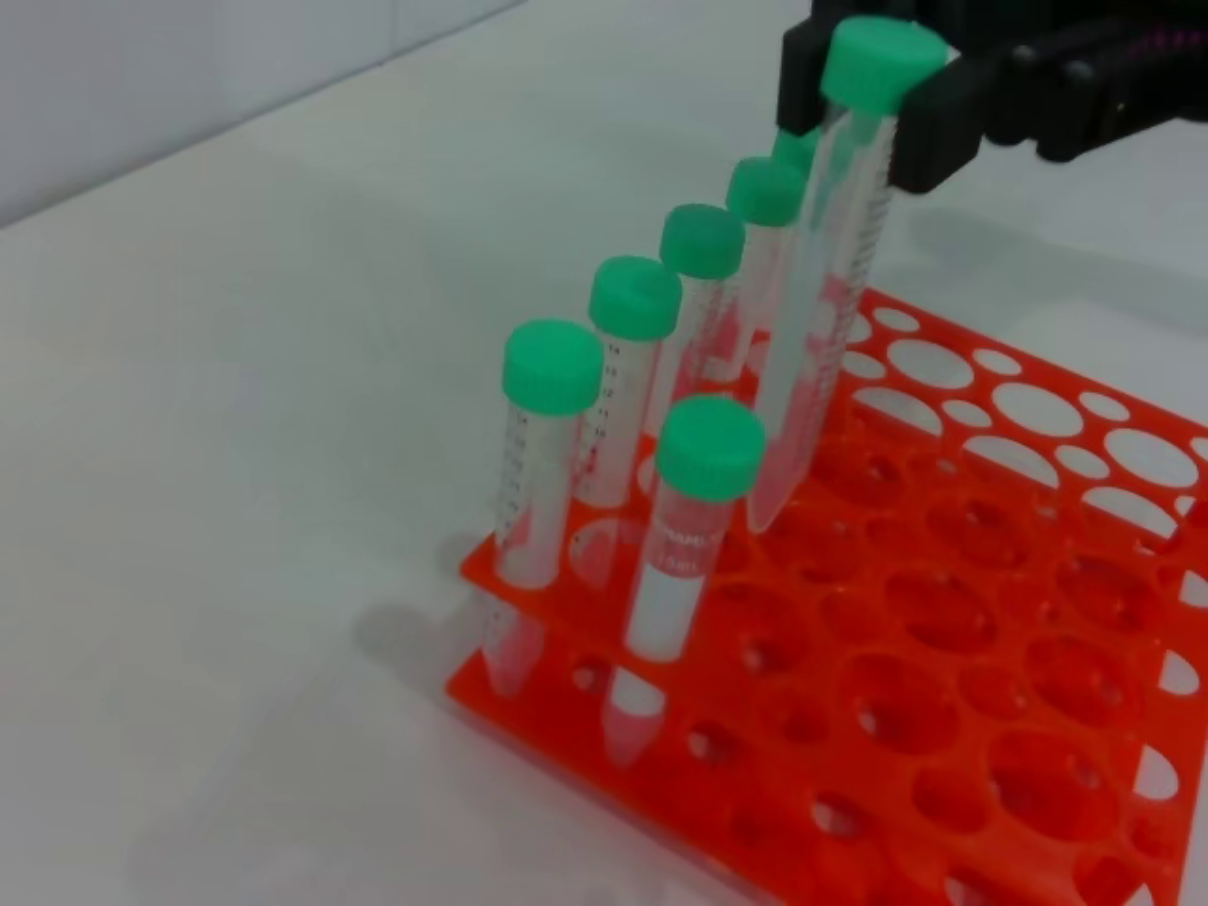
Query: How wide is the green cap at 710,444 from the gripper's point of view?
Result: 2.0 centimetres wide.
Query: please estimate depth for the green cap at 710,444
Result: 22.3 centimetres.
